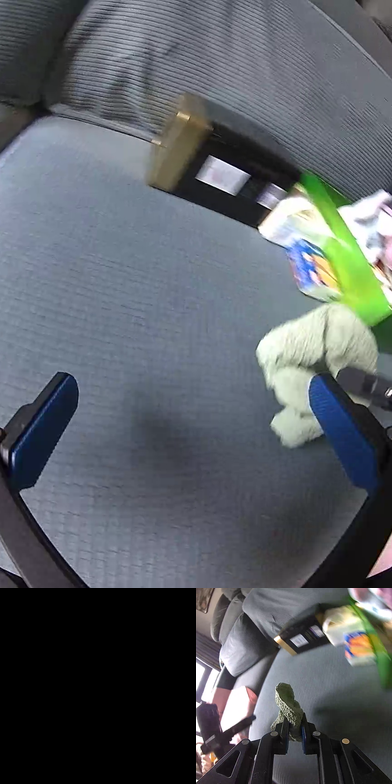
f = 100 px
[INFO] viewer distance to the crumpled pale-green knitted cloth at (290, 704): 0.110 meters.
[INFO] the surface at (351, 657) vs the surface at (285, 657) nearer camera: The surface at (351, 657).
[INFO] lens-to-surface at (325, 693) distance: 0.162 meters.
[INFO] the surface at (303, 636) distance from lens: 0.220 meters.
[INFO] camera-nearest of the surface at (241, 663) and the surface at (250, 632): The surface at (250, 632).
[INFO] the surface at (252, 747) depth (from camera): 0.063 meters.
